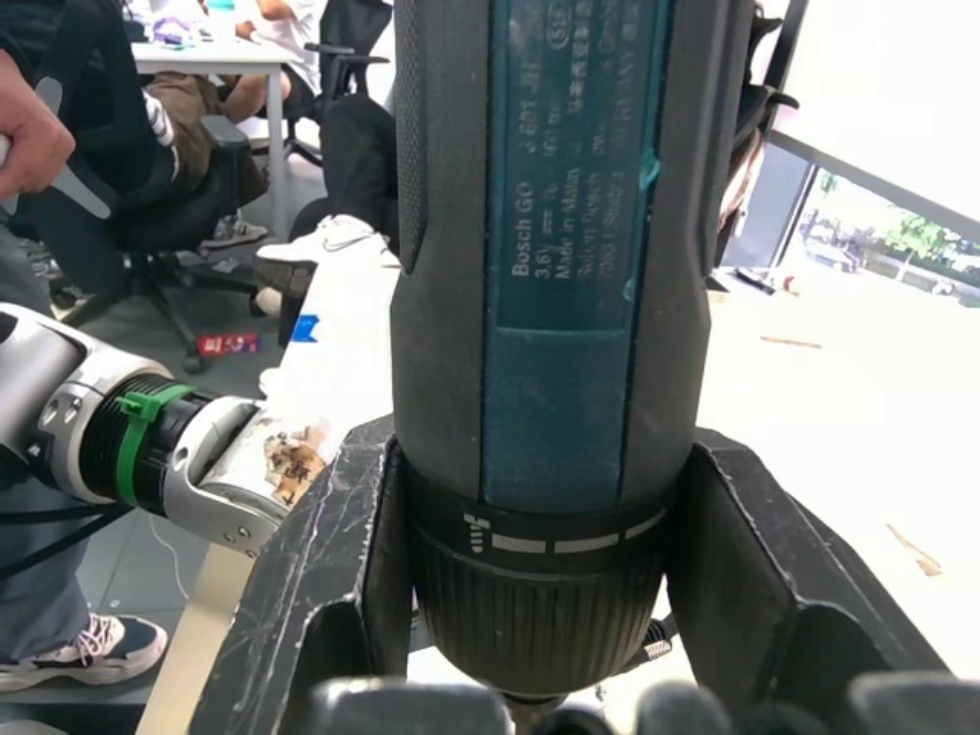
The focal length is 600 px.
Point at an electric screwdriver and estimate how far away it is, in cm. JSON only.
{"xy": [548, 307], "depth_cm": 5.9}
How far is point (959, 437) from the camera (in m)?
0.44
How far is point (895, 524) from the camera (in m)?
0.35
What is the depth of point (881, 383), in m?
0.50
